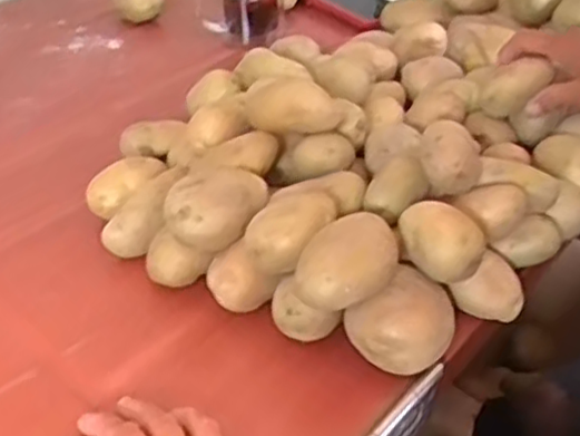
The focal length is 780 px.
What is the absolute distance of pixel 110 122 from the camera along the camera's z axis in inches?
29.65

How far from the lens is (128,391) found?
0.52m

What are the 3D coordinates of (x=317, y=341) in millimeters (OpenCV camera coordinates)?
(18, 82, 527)

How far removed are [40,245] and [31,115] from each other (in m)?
0.19

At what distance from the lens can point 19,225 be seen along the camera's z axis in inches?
25.19

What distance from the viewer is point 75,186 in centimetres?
66.8

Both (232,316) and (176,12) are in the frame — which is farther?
(176,12)

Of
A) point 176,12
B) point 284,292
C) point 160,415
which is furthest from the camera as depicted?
point 176,12

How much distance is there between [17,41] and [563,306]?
692 millimetres

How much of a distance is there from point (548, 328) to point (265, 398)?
0.49 m

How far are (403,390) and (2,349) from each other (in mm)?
282

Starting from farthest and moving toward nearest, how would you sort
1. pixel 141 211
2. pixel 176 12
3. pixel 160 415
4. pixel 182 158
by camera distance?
pixel 176 12
pixel 182 158
pixel 141 211
pixel 160 415

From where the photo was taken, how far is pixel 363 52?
0.79m

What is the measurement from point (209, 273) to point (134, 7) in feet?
1.64

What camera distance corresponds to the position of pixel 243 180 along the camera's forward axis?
0.54m

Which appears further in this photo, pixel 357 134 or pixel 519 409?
pixel 357 134

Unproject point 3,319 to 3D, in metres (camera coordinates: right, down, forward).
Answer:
(-0.210, 0.074, 0.572)

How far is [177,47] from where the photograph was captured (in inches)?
34.33

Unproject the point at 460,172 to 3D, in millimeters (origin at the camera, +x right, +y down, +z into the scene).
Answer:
(115, -31, 532)

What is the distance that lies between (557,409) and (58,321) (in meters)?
0.35

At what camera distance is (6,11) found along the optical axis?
0.97 meters

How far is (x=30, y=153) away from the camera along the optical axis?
2.327 ft

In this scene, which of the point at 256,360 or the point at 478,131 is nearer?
the point at 256,360
